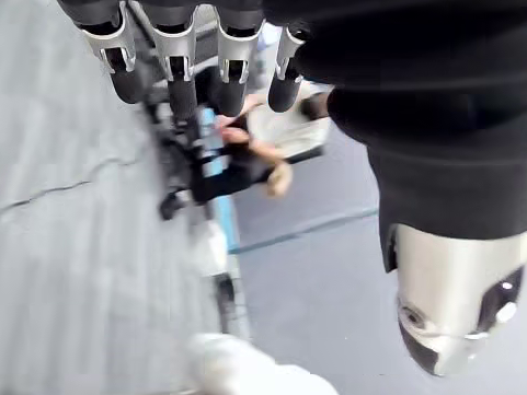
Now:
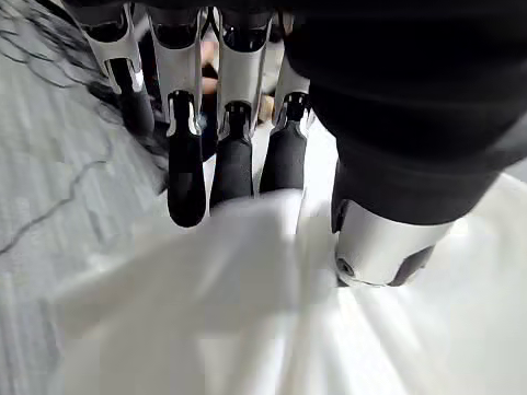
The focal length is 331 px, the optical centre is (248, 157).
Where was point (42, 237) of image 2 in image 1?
[54, 204]
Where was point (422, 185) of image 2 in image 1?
on the gripper
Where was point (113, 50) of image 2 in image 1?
on the gripper
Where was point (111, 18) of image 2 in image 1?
on the gripper
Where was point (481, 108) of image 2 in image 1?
on the gripper
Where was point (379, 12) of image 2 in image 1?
on the gripper
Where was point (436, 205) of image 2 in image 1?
on the gripper
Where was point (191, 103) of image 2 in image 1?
moved
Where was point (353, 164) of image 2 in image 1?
on the gripper
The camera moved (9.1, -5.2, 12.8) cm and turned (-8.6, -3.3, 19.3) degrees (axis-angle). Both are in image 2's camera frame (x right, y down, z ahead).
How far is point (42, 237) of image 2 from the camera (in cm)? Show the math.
Match in image 1: (54, 204)
Lens distortion: small
Corrected for the turn = (54, 204) rotated by (8.6, 3.3, -19.3) degrees = (99, 209)
Disparity in x = 99 - 42 = 57 px
Pixels from centre = 99 - 248 = -149 px
Depth = (focal length * move right - pixels from centre * move ahead) / disparity = (331 * 9.1 - (-149) * 12.8) / 57 = (3012.1 - (-1907.2)) / 57 = 4919.3 / 57 = 86.3 cm
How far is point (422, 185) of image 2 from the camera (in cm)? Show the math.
Match in image 1: it moves with the camera, so can't triangulate
Depth ≈ 6.8 cm
